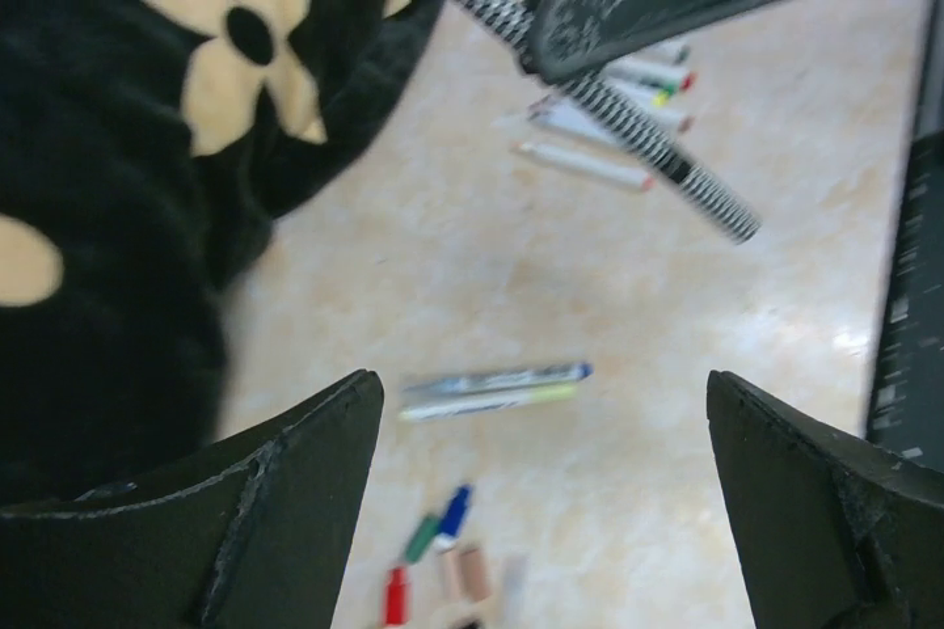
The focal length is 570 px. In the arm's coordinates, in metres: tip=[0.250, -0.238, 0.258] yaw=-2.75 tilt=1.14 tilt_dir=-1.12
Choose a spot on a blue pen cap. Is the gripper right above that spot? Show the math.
Blue pen cap: pixel (460, 501)
Going straight down, the gripper lands at: (584, 437)
Error right in the picture ≈ -0.082 m
Error up in the picture ≈ -0.042 m
Picture right, in the arm's axes = (cos(yaw), sin(yaw)) = (cos(-2.75), sin(-2.75)) = (-0.924, -0.382)
Picture up, in the arm's axes = (-sin(yaw), cos(yaw)) = (0.382, -0.924)
Move = error right · picture right + error up · picture up = -0.082 · (-0.924, -0.382) + (-0.042) · (0.382, -0.924) = (0.060, 0.070) m
Target = tip + move = (0.250, -0.238) + (0.060, 0.070) = (0.310, -0.168) m
Distance to move = √(0.060² + 0.070²) = 0.092 m
Lined up (within 0.02 m)? 0.092 ≥ 0.02, so no
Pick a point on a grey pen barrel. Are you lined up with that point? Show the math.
Grey pen barrel: pixel (681, 167)
Going straight down, the gripper lands at: (584, 437)
Error right in the picture ≈ 0.040 m
Error up in the picture ≈ 0.066 m
Picture right, in the arm's axes = (cos(yaw), sin(yaw)) = (cos(-2.75), sin(-2.75)) = (-0.924, -0.382)
Picture up, in the arm's axes = (-sin(yaw), cos(yaw)) = (0.382, -0.924)
Move = error right · picture right + error up · picture up = 0.040 · (-0.924, -0.382) + 0.066 · (0.382, -0.924) = (-0.012, -0.076) m
Target = tip + move = (0.250, -0.238) + (-0.012, -0.076) = (0.238, -0.314) m
Distance to move = √((-0.012)² + (-0.076)²) = 0.077 m
Lined up (within 0.02 m)? 0.077 ≥ 0.02, so no
